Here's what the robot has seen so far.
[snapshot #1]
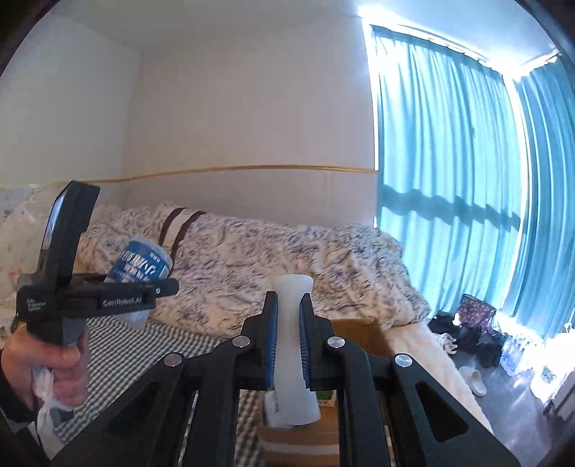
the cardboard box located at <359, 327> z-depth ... 440 millimetres.
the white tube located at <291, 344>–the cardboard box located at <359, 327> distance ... 386 millimetres.
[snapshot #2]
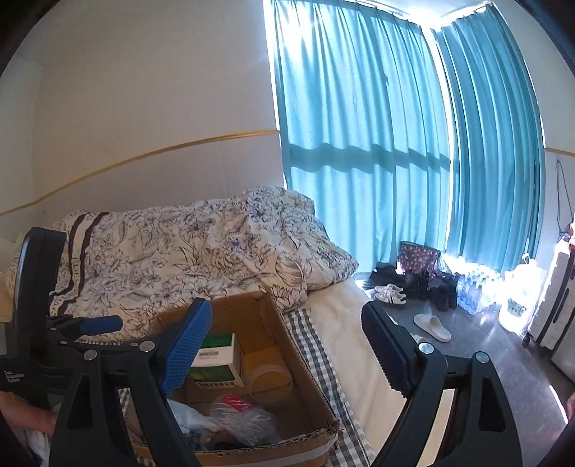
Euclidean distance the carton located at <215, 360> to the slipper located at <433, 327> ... 1273 millimetres.
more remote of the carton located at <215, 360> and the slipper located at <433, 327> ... The slipper.
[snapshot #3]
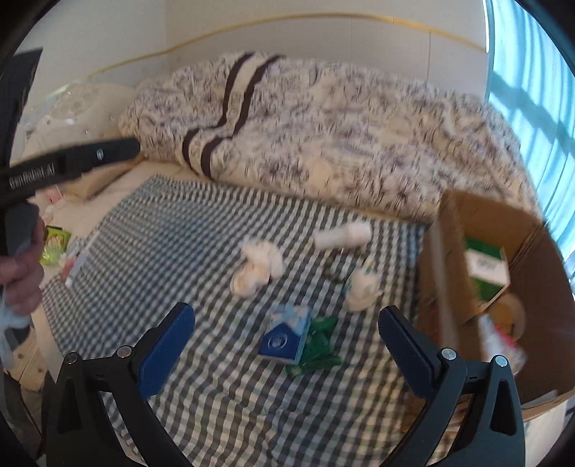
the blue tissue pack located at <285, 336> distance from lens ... 243 millimetres.
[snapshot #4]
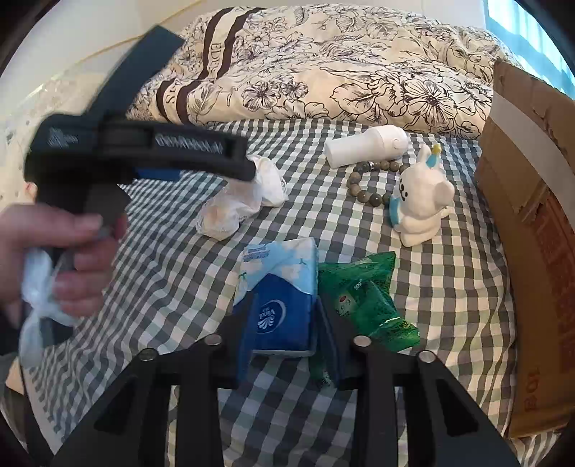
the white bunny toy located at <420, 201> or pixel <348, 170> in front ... The white bunny toy located at <420, 201>.
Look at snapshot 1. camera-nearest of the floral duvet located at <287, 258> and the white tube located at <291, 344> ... The white tube.
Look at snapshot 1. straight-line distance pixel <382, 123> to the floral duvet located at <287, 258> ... 1104 millimetres.
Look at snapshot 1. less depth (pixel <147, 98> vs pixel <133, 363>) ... Pixel <133, 363>.
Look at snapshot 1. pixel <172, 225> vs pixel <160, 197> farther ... Pixel <160, 197>.
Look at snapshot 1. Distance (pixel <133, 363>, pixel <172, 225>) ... 681 millimetres.
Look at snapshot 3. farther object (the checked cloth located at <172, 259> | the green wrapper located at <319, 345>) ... The checked cloth.
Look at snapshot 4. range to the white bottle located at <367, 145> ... 217 millimetres.
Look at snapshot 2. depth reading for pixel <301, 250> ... 599 millimetres.
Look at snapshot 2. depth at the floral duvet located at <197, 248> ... 672 millimetres.
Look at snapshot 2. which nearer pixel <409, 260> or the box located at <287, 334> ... The box located at <287, 334>.
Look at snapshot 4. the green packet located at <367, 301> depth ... 111 millimetres.
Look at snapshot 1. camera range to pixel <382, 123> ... 1210 millimetres.
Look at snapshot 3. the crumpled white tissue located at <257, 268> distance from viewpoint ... 318 millimetres.
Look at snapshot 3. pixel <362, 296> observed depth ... 267 millimetres.
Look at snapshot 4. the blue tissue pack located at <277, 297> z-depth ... 109 millimetres.
